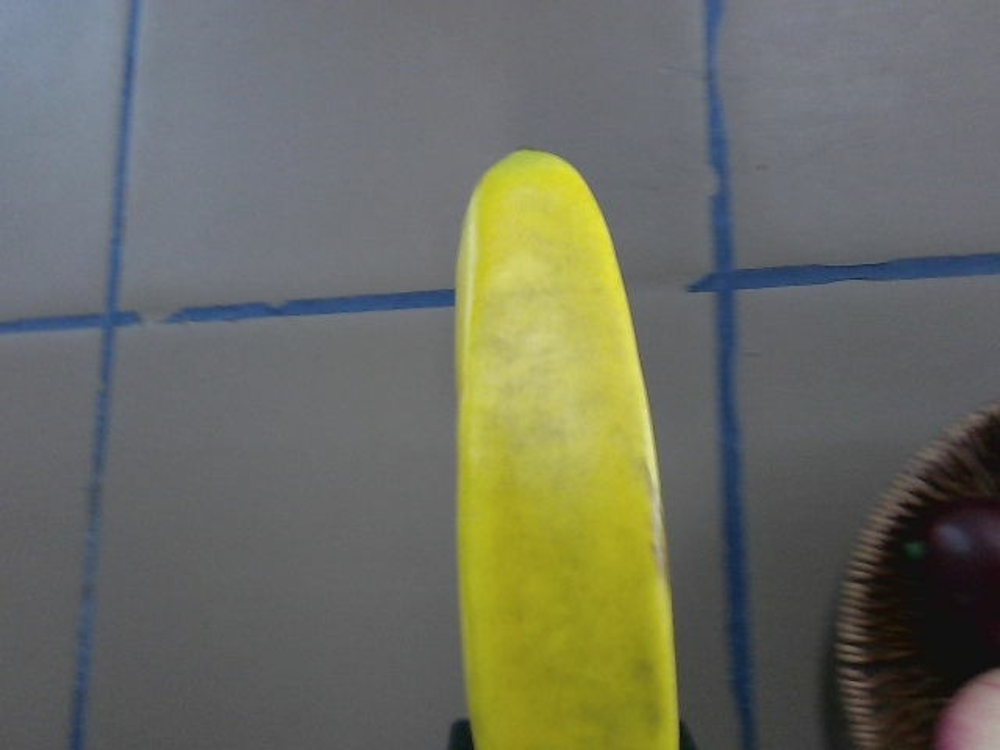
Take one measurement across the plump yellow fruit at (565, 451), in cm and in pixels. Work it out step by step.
Real size ~ 3.4 cm
Opposite edges: (458, 458), (653, 447)
Size in pixels = sqrt((653 - 458)**2 + (458 - 447)**2) = 195 px
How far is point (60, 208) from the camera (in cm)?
51.7
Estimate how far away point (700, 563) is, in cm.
34.8
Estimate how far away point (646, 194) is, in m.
0.382
